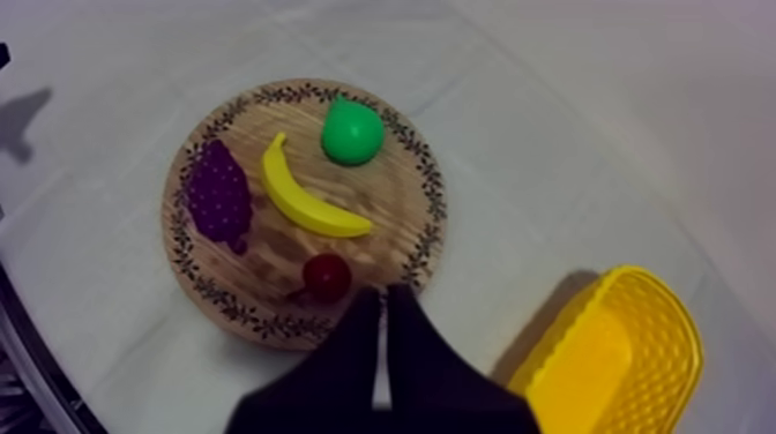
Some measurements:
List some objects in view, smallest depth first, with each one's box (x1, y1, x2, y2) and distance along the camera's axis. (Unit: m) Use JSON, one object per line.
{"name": "purple toy grapes", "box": [186, 140, 252, 255], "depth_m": 0.401}
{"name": "red toy cherry", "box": [301, 254, 352, 304], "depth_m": 0.406}
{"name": "yellow toy banana", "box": [262, 133, 372, 238], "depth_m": 0.426}
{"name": "green toy pear", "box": [321, 96, 385, 166], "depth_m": 0.443}
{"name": "yellow plastic basket", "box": [508, 265, 702, 434], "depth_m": 0.481}
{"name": "round wooden board", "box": [162, 80, 446, 350], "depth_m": 0.484}

